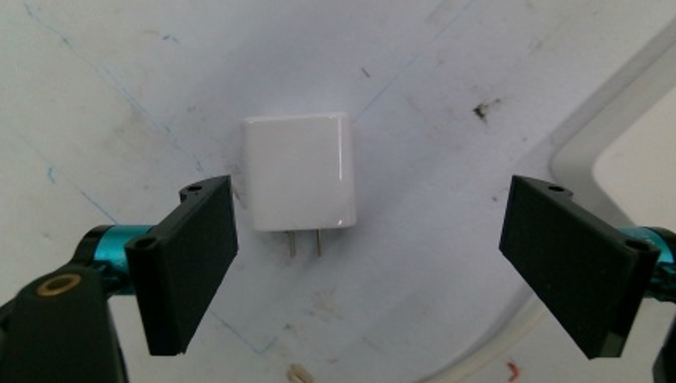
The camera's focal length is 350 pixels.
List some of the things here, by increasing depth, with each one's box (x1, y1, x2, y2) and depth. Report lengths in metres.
- white plastic object: [552, 45, 676, 228]; 0.137 m
- white power adapter: [244, 113, 357, 255]; 0.146 m

